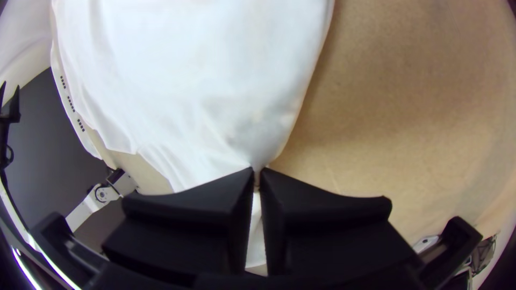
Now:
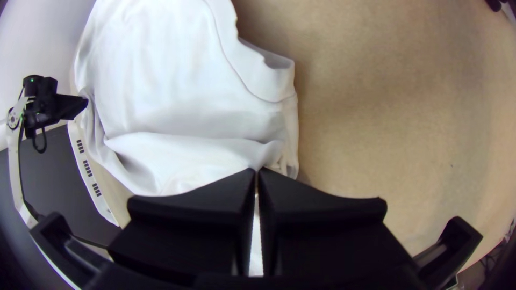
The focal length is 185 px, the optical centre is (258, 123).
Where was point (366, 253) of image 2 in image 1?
on the gripper
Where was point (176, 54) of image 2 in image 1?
out of view
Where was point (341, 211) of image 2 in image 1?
on the gripper
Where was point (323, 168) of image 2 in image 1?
[386, 22]
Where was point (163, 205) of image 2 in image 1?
on the gripper
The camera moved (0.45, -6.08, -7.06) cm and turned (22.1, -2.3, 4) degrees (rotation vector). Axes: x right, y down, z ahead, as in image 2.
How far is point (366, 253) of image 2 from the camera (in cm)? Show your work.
Match in image 1: it moves with the camera, so can't triangulate
Depth by eye ~ 2.9 cm
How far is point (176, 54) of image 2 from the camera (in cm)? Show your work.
Match in image 1: out of view, so can't triangulate
Depth by eye ~ 16.3 cm
